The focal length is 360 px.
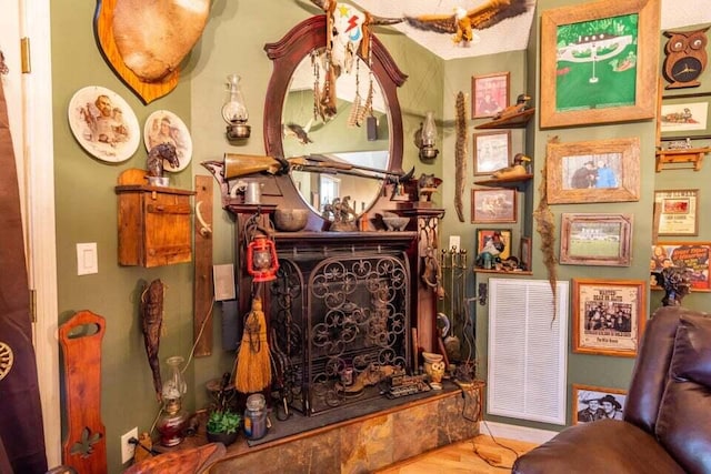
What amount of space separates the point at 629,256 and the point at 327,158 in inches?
78.1

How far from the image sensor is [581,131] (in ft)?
7.57

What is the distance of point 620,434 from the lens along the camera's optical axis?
1.14 meters

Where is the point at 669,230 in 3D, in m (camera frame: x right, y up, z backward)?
(2.40, 0.05, -2.72)

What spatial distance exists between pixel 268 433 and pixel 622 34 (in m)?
3.08

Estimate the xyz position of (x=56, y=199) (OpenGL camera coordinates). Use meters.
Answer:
(-1.07, 0.13, -1.26)

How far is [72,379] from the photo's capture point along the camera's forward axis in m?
1.25

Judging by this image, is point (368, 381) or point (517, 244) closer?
point (368, 381)

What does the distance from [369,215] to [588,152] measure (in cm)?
147

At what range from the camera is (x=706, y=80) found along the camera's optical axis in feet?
8.53

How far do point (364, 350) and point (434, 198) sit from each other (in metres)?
1.39

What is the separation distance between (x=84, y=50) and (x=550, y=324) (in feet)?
9.28

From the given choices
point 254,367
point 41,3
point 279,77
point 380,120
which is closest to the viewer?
point 41,3

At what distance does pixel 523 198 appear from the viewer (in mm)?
2756

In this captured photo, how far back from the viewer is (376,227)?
2584 millimetres

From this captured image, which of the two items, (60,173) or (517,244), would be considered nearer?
(60,173)

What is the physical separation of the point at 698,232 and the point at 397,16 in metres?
2.75

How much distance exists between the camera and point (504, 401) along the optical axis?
244 cm

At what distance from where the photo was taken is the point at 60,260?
4.18ft

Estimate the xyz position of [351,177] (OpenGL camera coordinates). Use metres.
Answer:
(-0.03, 0.41, -2.44)

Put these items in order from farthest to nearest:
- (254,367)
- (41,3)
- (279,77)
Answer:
(279,77) > (254,367) > (41,3)

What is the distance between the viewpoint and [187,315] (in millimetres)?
1815

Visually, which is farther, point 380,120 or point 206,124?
point 380,120
